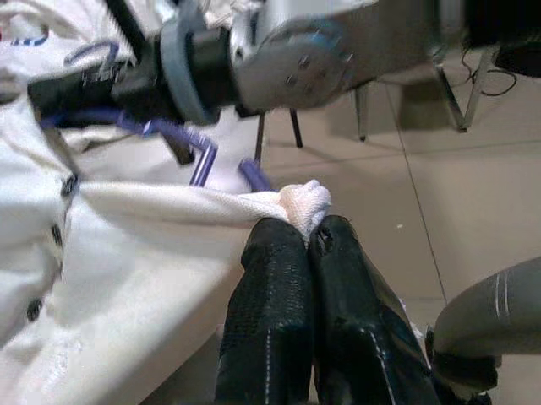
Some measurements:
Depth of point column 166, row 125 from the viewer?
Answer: 18.7 centimetres
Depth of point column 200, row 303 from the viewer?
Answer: 10.7 centimetres
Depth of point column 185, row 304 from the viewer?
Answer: 10.8 centimetres
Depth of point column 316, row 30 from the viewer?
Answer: 15.4 centimetres
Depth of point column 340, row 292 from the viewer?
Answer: 6.3 centimetres
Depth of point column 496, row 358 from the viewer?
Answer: 45.6 centimetres
